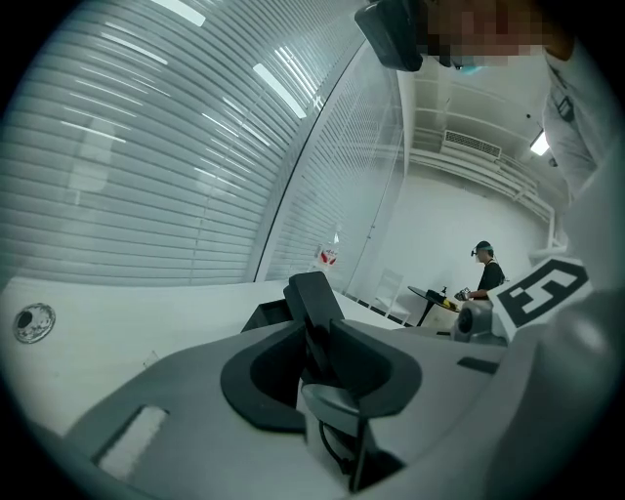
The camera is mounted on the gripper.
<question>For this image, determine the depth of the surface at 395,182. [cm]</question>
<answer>158.7 centimetres</answer>
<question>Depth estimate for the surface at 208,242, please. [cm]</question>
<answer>26.8 centimetres</answer>
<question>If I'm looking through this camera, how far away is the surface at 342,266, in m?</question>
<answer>0.968 metres</answer>
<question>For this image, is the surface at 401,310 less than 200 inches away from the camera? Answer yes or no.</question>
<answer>Yes</answer>
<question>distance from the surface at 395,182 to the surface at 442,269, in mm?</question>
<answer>1549 millimetres</answer>
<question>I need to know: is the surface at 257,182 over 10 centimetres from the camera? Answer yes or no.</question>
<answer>Yes</answer>
